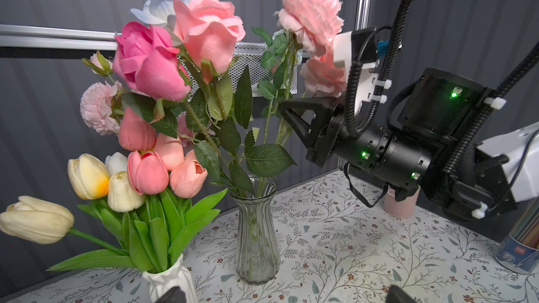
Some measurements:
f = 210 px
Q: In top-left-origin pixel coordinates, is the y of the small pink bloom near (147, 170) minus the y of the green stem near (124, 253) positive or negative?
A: Negative.
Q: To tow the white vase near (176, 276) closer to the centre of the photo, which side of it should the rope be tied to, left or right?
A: Right.
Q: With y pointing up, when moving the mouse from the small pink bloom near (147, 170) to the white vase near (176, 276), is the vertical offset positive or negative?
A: Negative.
